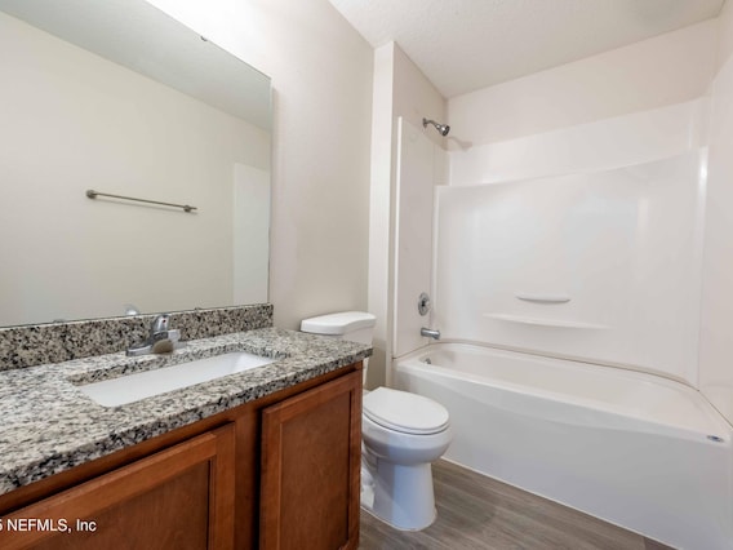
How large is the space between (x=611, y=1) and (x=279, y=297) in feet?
7.23

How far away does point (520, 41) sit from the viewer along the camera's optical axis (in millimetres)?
1930

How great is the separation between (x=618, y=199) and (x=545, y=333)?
3.08 ft

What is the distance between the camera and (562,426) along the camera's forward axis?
151cm

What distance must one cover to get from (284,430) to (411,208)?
1.68 meters

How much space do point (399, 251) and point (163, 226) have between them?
1.33m

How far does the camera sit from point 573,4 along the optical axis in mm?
1650

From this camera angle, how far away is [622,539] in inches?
51.8

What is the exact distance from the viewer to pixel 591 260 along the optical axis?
2.02 metres

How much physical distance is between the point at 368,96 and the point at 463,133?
0.94 meters

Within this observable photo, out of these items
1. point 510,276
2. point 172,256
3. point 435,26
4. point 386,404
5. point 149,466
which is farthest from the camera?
point 510,276

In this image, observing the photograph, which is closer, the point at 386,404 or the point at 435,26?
the point at 386,404

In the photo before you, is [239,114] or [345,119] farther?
[345,119]

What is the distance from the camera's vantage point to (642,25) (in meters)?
1.78

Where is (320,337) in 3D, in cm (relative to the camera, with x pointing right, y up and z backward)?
(-18, -24, -126)

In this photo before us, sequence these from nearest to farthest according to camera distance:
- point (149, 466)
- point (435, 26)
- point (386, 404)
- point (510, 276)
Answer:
point (149, 466) < point (386, 404) < point (435, 26) < point (510, 276)

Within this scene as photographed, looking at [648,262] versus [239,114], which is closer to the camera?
[239,114]

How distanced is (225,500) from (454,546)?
106cm

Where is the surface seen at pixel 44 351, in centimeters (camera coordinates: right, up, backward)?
(-83, -20, -84)

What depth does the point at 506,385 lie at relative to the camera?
1.68 meters

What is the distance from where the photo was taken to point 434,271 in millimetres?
2501

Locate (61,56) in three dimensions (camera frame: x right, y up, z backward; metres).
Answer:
(-0.82, 0.59, -0.88)

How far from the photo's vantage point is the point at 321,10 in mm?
1646
